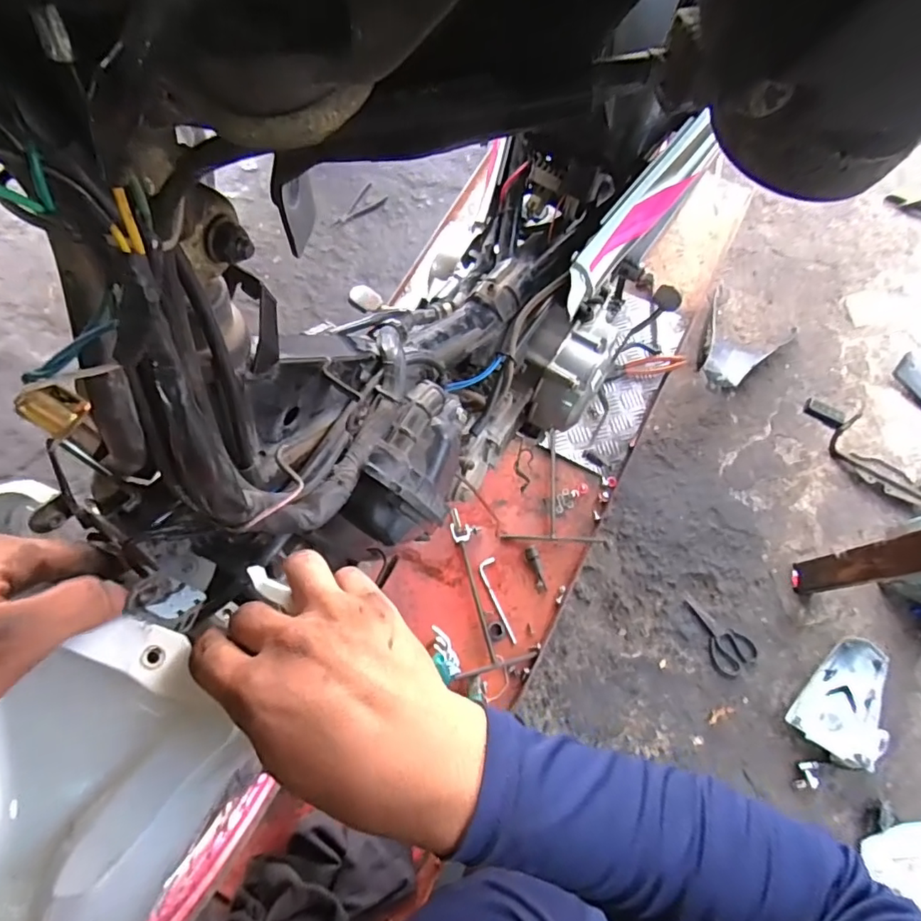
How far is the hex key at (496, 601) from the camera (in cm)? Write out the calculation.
Edges: (489, 557), (512, 645)
Physical size parallel to the image plane ~ 16.5 cm
Apparent size = sqrt((512 - 489)**2 + (645 - 557)**2) = 91 px
Focal length ~ 530 px
Depth = focal length * physical size / apparent size = 530 * 16.5 / 91 = 96.1 cm
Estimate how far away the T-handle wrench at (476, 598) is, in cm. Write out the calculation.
Edges: (456, 509), (504, 668)
Physical size parallel to the image plane ~ 30.2 cm
Apparent size = sqrt((504 - 456)**2 + (668 - 509)**2) = 166 px
Depth = focal length * physical size / apparent size = 530 * 30.2 / 166 = 96.4 cm
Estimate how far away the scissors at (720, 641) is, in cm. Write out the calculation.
Edges: (682, 602), (757, 655)
Physical size parallel to the image plane ~ 23.0 cm
Apparent size = sqrt((757 - 682)**2 + (655 - 602)**2) = 92 px
Depth = focal length * physical size / apparent size = 530 * 23.0 / 92 = 132.5 cm
